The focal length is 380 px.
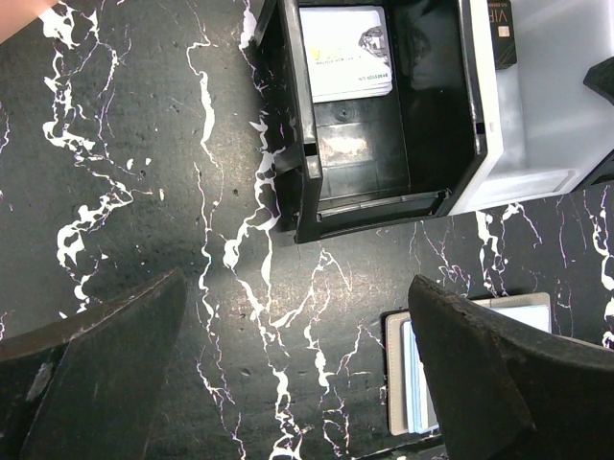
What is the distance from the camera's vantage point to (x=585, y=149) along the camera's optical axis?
0.285 m

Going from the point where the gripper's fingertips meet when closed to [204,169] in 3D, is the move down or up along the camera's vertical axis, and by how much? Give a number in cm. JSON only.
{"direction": "up", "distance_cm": 6.4}

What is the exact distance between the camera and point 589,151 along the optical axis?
0.282 metres

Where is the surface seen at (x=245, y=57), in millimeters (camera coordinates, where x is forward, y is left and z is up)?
(269, 40, 127)

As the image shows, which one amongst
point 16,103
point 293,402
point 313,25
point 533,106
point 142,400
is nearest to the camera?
point 142,400

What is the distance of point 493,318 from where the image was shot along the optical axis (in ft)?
0.315

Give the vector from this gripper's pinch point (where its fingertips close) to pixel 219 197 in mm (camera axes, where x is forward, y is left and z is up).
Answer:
(121, 56, 44)

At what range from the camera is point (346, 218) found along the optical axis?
253mm

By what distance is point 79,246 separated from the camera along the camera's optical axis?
0.814 ft

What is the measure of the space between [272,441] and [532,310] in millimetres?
242

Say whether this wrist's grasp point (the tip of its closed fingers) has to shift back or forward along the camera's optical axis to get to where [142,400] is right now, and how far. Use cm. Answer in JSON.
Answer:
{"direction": "back", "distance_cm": 4.0}

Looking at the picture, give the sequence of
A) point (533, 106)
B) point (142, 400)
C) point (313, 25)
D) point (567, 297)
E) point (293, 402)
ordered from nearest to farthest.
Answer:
point (142, 400)
point (313, 25)
point (293, 402)
point (533, 106)
point (567, 297)

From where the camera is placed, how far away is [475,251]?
1.078ft

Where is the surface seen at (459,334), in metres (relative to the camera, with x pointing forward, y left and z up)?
(0.101, -0.043, -0.028)

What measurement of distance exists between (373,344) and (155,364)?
221 millimetres

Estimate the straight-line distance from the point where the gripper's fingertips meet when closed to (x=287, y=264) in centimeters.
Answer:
13.7

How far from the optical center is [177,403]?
0.886 feet

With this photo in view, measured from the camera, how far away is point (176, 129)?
0.260m

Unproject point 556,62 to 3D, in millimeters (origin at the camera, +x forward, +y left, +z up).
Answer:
(294, -203, 134)

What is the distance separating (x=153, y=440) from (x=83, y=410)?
0.224 metres

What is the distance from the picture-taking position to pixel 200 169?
0.266 meters

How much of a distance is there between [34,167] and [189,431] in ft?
0.693

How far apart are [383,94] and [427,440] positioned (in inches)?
11.70

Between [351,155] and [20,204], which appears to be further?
[351,155]

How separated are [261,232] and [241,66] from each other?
120mm

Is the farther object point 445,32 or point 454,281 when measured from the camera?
point 454,281
